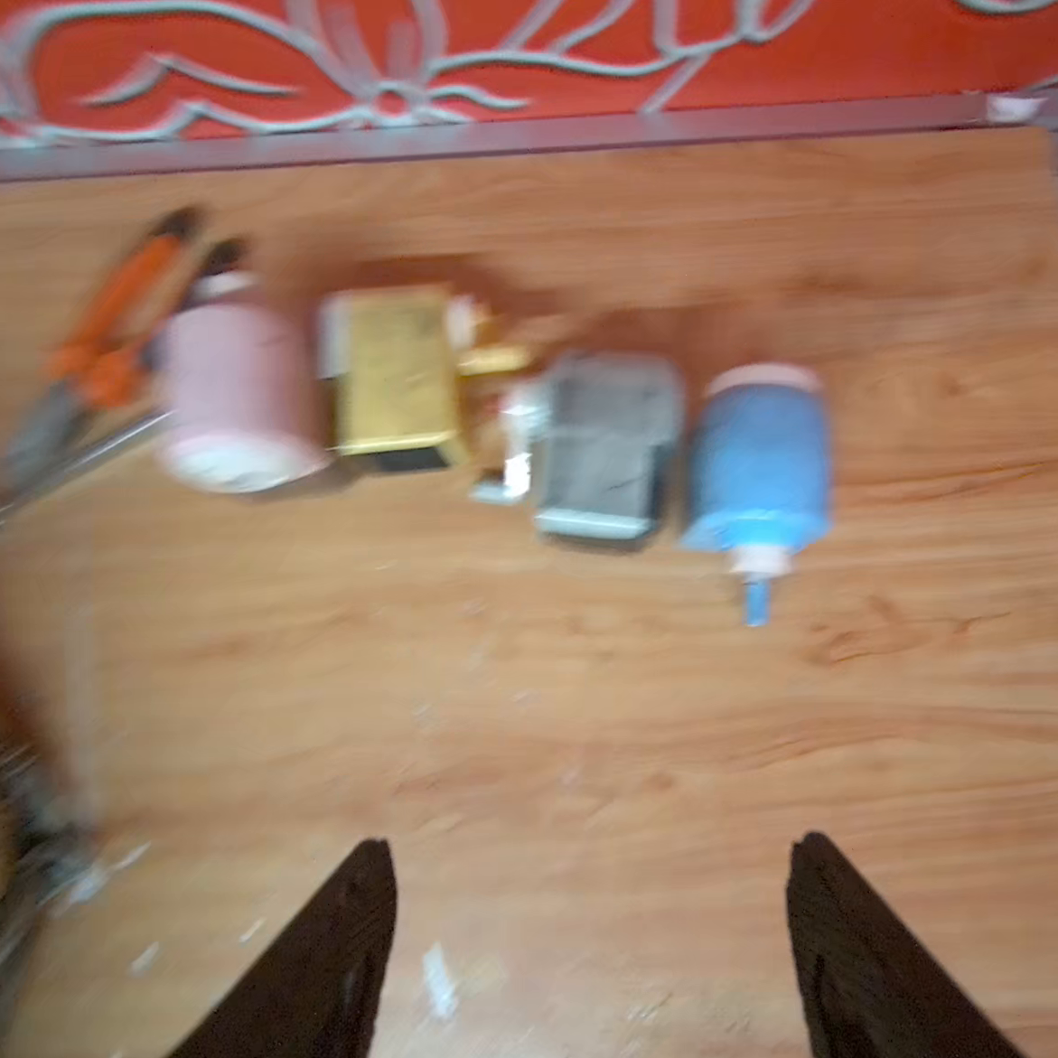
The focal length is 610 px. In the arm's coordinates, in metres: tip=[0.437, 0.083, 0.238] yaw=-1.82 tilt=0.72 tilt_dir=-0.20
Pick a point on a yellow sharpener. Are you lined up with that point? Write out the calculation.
Yellow sharpener: at (399, 339)
Where the gripper would land, going straight down: (617, 749)
Gap right in the image: about -0.105 m
Gap up in the image: about 0.178 m
Image right, in the arm's axes = (cos(yaw), sin(yaw)) = (cos(-1.82), sin(-1.82)) = (-0.247, -0.969)
Image up, in the arm's axes = (-sin(yaw), cos(yaw)) = (0.969, -0.247)
Move = gap right * image right + gap up * image up = -0.105 * (-0.247, -0.969) + 0.178 * (0.969, -0.247) = (0.198, 0.058) m
Target = tip + move = (0.437, 0.083) + (0.198, 0.058) = (0.635, 0.141) m
Length of the move = sqrt(0.198^2 + 0.058^2) = 0.206 m
Lined up (within 0.02 m)? 0.206 >= 0.02, so no
